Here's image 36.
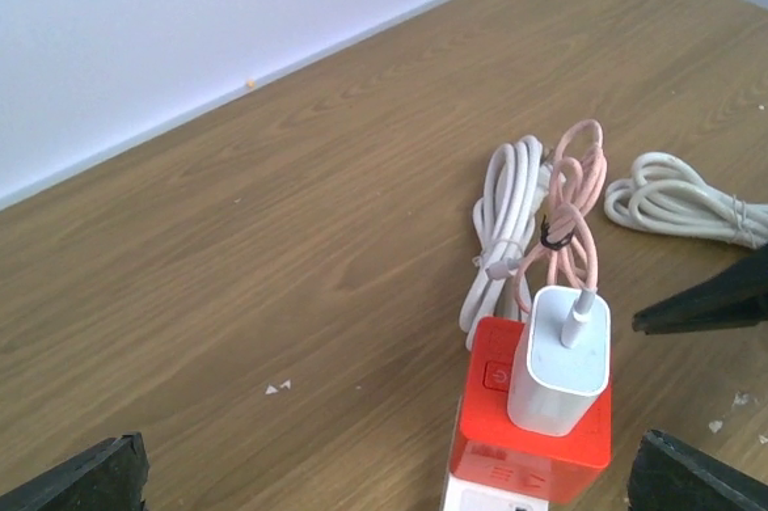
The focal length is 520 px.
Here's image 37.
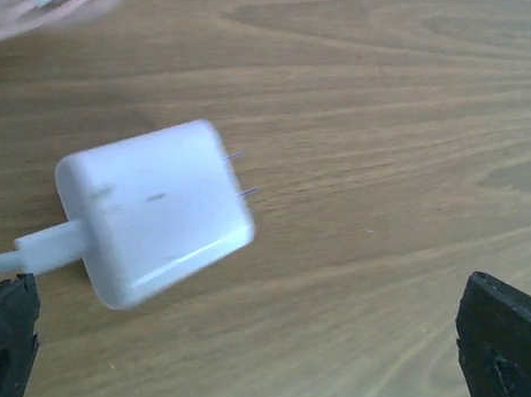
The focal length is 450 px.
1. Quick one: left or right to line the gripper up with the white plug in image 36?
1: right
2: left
1
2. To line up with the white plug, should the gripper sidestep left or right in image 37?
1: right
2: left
2
